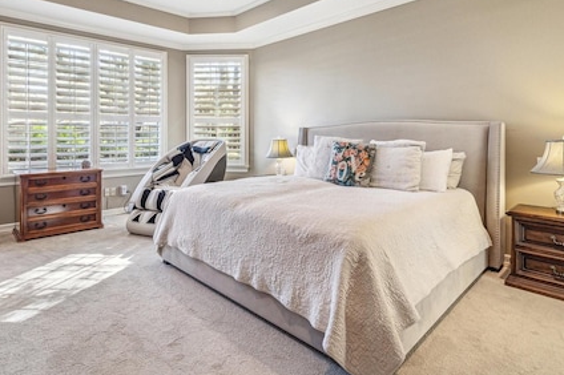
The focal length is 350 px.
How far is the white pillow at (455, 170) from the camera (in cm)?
307.9
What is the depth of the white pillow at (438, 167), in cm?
297.9
